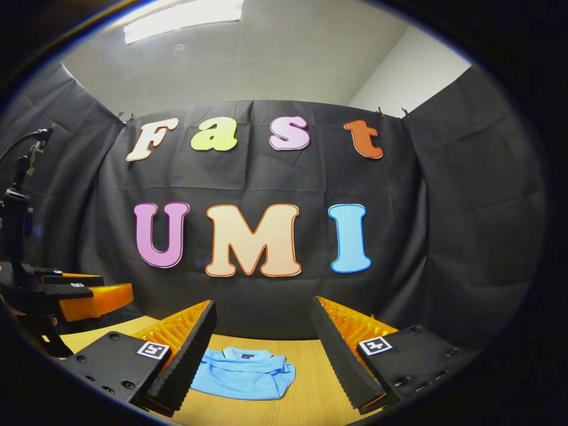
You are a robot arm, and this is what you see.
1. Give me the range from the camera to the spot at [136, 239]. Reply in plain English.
About 604 millimeters from the camera.
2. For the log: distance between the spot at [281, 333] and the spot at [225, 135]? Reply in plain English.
Approximately 1036 millimeters.
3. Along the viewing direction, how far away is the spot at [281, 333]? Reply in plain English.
Estimated at 605 millimeters.
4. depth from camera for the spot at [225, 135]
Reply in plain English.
Roughly 823 millimeters from the viewpoint.
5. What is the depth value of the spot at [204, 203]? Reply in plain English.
I'd say 698 millimeters.
